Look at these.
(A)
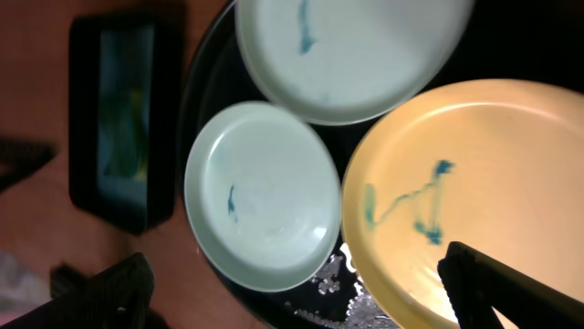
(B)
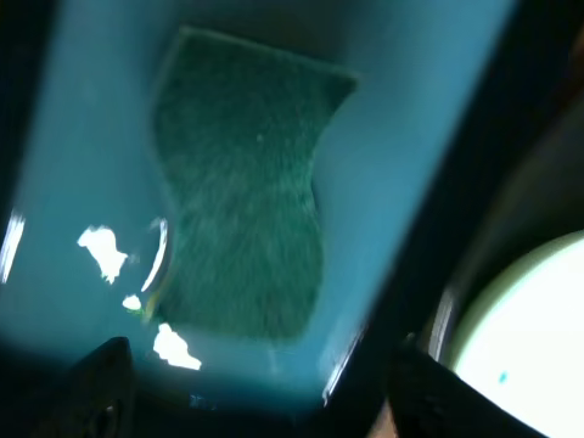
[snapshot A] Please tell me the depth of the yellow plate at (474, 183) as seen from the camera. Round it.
21 centimetres

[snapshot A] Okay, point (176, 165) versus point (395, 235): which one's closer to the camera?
point (395, 235)

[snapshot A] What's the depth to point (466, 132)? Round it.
21 centimetres

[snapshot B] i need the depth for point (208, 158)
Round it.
17 centimetres

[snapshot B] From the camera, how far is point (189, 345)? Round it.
19 centimetres

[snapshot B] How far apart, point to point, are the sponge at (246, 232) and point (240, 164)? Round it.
3 centimetres

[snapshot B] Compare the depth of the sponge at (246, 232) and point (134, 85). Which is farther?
the sponge at (246, 232)

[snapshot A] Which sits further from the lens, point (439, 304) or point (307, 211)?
point (307, 211)

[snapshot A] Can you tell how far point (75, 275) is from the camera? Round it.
53 centimetres

